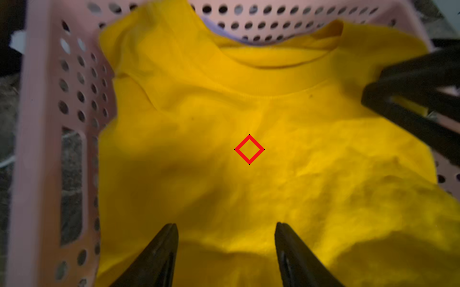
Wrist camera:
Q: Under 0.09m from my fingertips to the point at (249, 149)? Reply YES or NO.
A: YES
